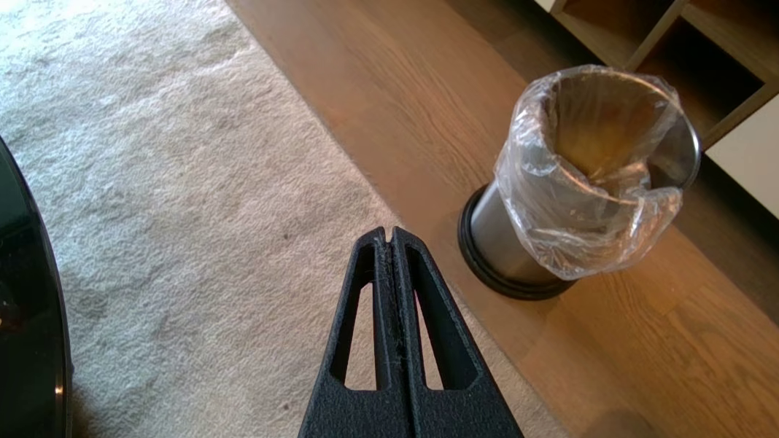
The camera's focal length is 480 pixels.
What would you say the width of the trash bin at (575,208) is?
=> Around 0.201 m, I'd say.
